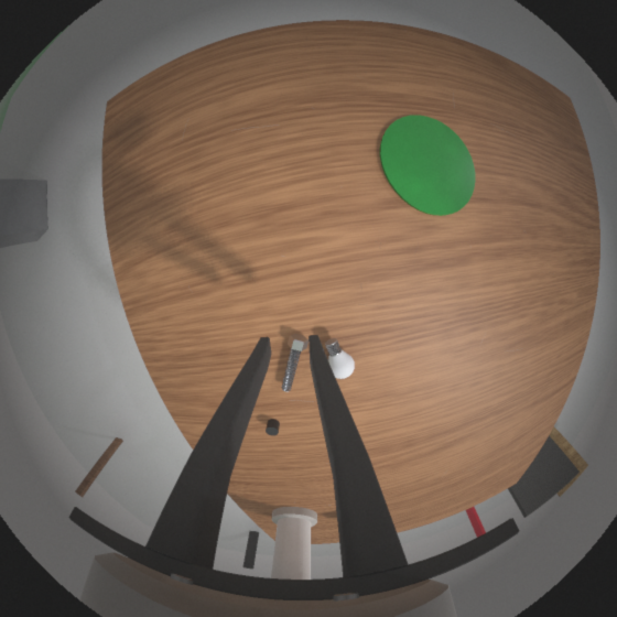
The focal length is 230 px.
Need to know if the bulb at pixel (339, 359) is further from the camera than the cap at pixel (272, 426).
(A) Yes
(B) No
B
How far back from the lens is the coaster at pixel (428, 165)?
(A) 0.07 m
(B) 0.02 m
(C) 0.16 m
(D) 0.03 m
C
Give me the range from the camera to the bolt at pixel (296, 346).
(A) 0.41 m
(B) 0.20 m
(C) 0.86 m
(D) 0.10 m
B
Judging from the image, how far is the coaster at pixel (428, 165) from pixel (62, 331)?
(A) 1.34 m
(B) 2.28 m
B
Is pixel (414, 94) more in the foreground than pixel (125, 461)?
(A) No
(B) Yes
B
